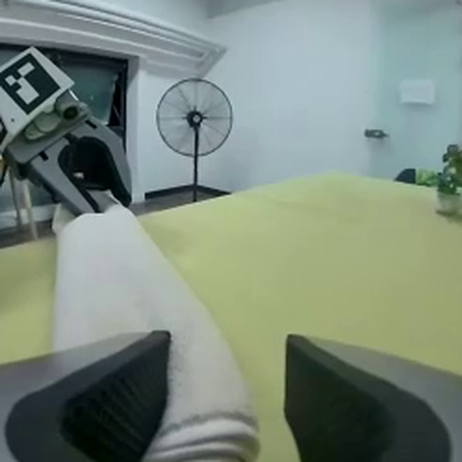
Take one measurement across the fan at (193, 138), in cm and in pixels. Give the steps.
Physical size: about 68.8 cm
Endpoints: (172, 149), (230, 120)
Size in pixels = sqrt((230 - 172)^2 + (149 - 120)^2) = 65 px
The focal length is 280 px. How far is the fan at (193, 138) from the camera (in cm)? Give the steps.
Depth = focal length * physical size / size in pixels = 280 * 68.8 / 65 = 296.4 cm
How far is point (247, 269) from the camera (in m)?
0.261
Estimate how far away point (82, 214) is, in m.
0.270
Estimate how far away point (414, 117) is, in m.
2.160
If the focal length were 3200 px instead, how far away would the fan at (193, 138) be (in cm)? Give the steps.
Depth = focal length * physical size / size in pixels = 3200 * 68.8 / 65 = 3387.1 cm
